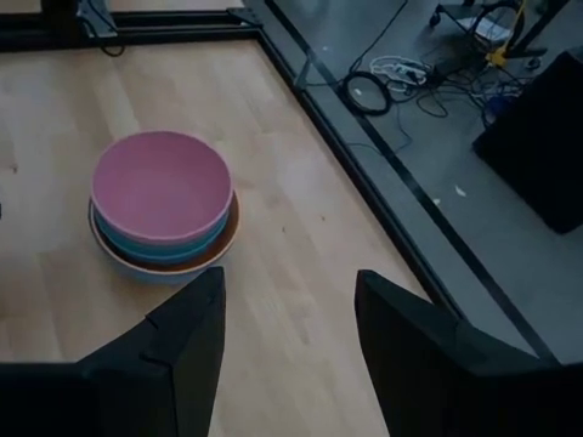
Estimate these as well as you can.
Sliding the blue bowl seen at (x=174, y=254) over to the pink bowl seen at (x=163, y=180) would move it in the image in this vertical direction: up.
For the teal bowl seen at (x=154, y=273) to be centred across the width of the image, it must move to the right.
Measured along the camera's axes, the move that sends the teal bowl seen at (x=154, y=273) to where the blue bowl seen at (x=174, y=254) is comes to 2 centimetres right, 2 centimetres up and 1 centimetre back.
